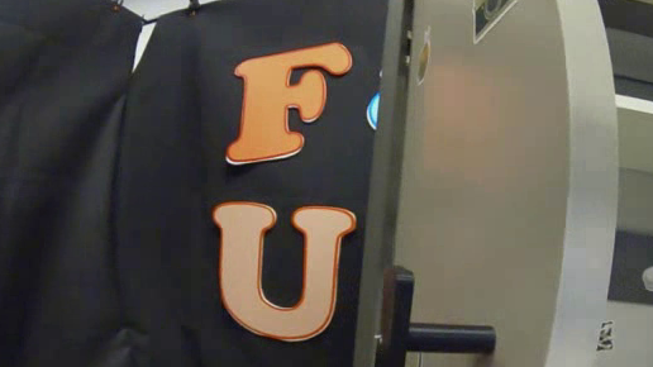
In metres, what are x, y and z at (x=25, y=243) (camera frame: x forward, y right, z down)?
(0.317, -0.297, 0.042)

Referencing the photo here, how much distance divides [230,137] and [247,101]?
0.045 metres

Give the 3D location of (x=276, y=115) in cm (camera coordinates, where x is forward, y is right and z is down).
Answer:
(40.0, -5.0, -7.8)

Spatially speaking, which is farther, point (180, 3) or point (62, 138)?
point (180, 3)

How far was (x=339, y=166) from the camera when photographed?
37.3 cm

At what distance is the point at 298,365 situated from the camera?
0.359 metres

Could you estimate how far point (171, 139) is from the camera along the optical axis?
428mm

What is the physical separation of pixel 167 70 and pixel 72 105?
12.2 cm

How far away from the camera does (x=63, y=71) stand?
0.364 metres

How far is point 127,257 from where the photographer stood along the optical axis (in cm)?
40.4

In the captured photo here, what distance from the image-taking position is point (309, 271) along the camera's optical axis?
0.365 meters

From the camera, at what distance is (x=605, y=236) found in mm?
76

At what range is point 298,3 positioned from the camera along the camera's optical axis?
0.416 m

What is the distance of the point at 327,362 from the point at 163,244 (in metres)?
0.221

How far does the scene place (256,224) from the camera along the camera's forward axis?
0.387 m

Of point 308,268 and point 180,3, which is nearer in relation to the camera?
point 308,268

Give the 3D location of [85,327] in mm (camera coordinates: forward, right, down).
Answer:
(357, -266, 154)

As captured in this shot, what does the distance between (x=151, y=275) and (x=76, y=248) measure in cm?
9.2

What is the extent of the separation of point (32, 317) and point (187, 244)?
7.47 inches

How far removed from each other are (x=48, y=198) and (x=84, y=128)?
0.095 m

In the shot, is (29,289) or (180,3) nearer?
(29,289)
